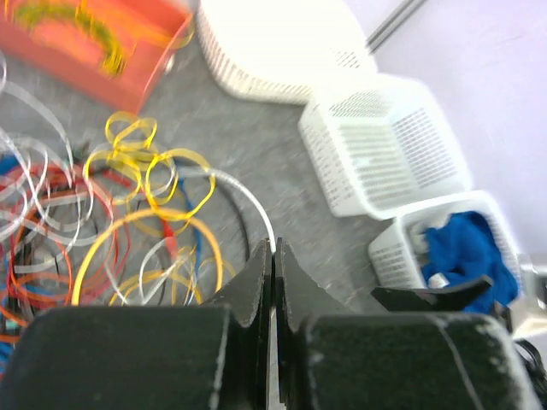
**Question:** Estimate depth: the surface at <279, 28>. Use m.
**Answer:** It's roughly 0.707 metres from the lens.

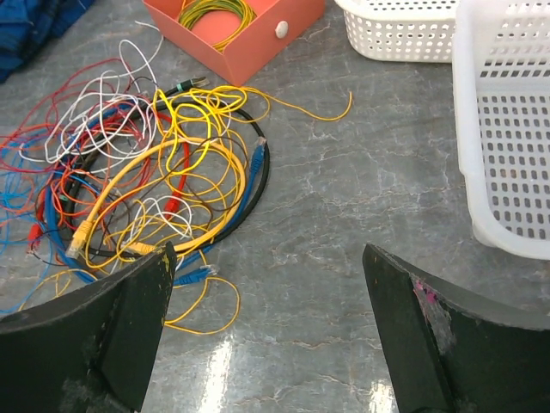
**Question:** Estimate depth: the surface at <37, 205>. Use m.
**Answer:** It's roughly 0.433 metres from the lens.

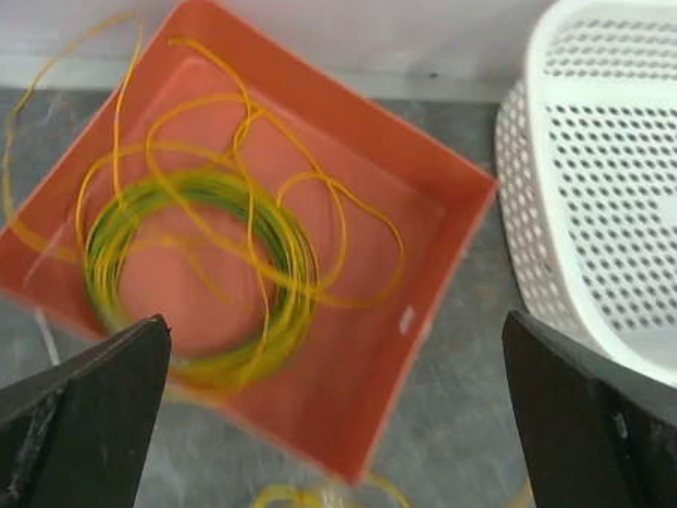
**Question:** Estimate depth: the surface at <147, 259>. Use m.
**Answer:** It's roughly 0.327 metres from the lens.

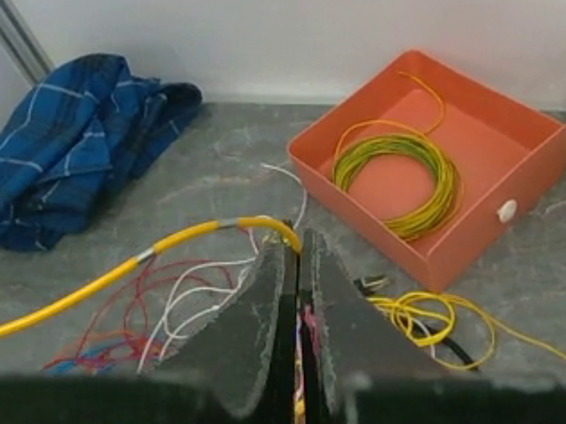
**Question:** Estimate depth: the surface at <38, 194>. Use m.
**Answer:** It's roughly 0.731 metres from the lens.

